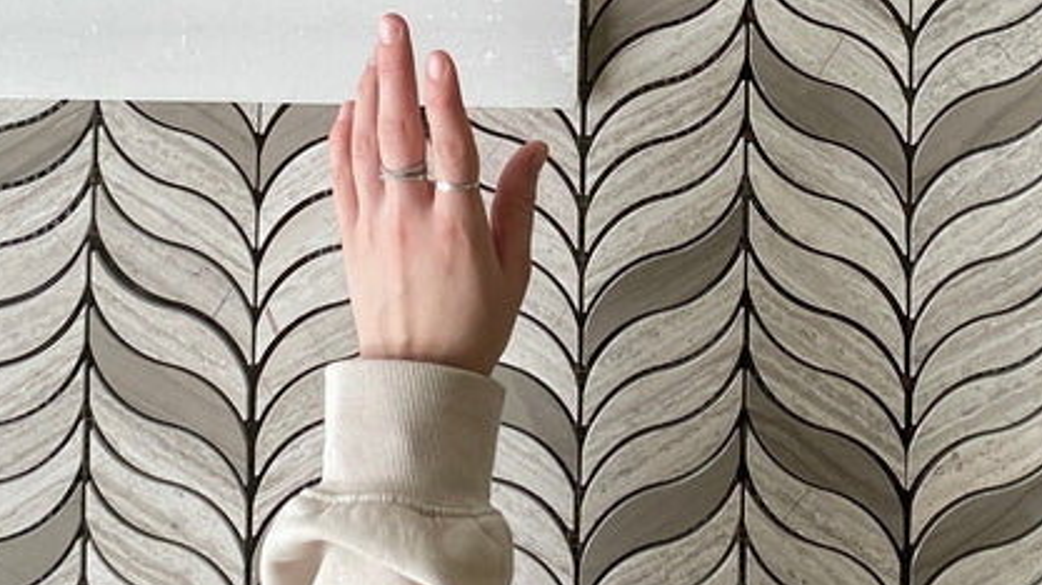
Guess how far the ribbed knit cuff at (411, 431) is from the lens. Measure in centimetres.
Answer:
111.1 cm.
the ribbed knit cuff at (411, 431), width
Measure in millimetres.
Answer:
82 mm.
